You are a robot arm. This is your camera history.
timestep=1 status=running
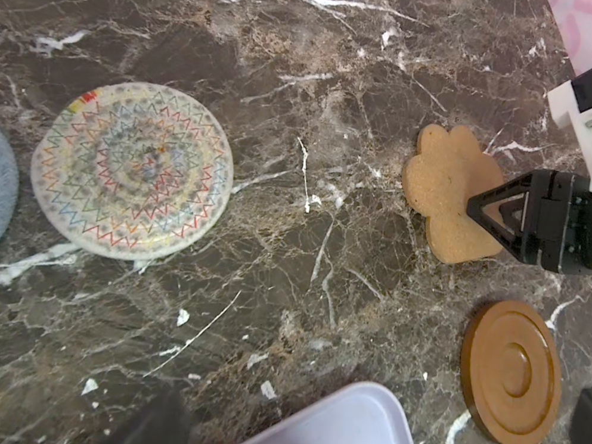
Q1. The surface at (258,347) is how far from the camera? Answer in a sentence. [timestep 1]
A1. The surface at (258,347) has a depth from the camera of 27.5 cm.

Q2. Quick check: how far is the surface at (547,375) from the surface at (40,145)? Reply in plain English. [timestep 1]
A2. Straight-line distance, the surface at (547,375) to the surface at (40,145): 40.8 cm.

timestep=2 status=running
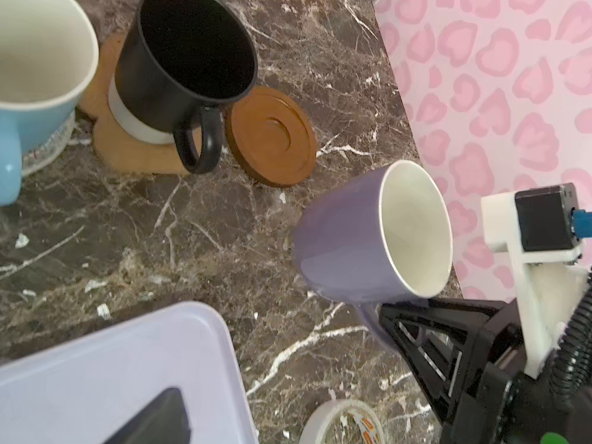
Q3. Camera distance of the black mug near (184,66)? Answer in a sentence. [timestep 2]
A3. The depth of the black mug near (184,66) is 37.3 cm.

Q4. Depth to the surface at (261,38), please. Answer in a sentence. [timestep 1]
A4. The range from the camera to the surface at (261,38) is 31.7 cm.

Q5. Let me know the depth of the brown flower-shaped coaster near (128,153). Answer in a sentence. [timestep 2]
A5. The estimated depth of the brown flower-shaped coaster near (128,153) from the camera is 36.0 cm.

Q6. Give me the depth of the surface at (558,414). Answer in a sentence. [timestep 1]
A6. The surface at (558,414) is at a depth of 34.1 cm.

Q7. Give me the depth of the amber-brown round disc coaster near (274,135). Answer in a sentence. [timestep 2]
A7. The amber-brown round disc coaster near (274,135) sits 45.1 cm from the camera.

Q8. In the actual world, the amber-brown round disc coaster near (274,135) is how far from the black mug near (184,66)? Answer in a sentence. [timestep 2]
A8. The segment joining the amber-brown round disc coaster near (274,135) and the black mug near (184,66) has a length of 11.5 cm.

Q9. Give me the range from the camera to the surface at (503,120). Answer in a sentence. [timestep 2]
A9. In camera coordinates, the surface at (503,120) has a depth of 58.8 cm.

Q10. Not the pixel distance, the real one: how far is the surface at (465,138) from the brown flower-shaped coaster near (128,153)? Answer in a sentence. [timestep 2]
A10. The surface at (465,138) and the brown flower-shaped coaster near (128,153) sit about 51.9 cm from each other.

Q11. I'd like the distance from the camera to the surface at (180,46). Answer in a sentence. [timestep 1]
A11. The z-distance from the camera to the surface at (180,46) is 29.6 cm.

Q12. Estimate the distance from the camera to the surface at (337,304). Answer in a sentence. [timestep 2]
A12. The surface at (337,304) lies at roughly 45.3 cm from the camera.

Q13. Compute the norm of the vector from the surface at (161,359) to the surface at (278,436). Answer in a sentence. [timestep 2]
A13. The distance from the surface at (161,359) to the surface at (278,436) is 12.4 cm.

